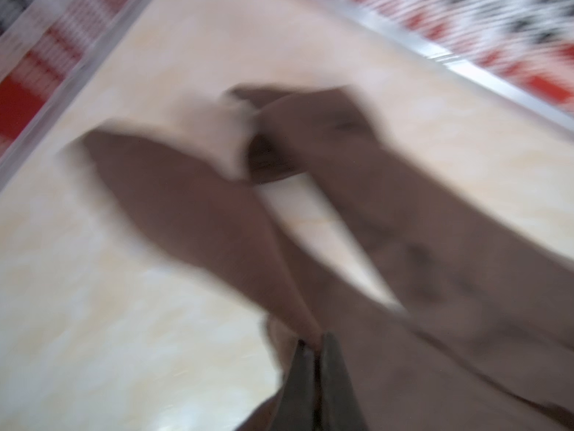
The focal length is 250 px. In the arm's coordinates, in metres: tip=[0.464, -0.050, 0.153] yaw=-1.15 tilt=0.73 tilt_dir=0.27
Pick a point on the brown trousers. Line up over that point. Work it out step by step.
Brown trousers: at (515, 347)
Spot straight below the gripper: (295, 305)
Offset right in the image ≈ 0.213 m
Offset up in the image ≈ -0.038 m
Image right, in the arm's axes = (cos(yaw), sin(yaw)) = (cos(-1.15), sin(-1.15)) = (0.408, -0.913)
Image up, in the arm's axes = (-sin(yaw), cos(yaw)) = (0.913, 0.408)
Move = offset right * image right + offset up * image up = 0.213 * (0.408, -0.913) + (-0.038) * (0.913, 0.408) = (0.052, -0.210) m
Target = tip + move = (0.464, -0.050) + (0.052, -0.210) = (0.516, -0.260) m
Distance to move = sqrt(0.052^2 + (-0.210)^2) = 0.216 m
Lined up to begin with (within 0.02 m)? 0.216 >= 0.02, so no
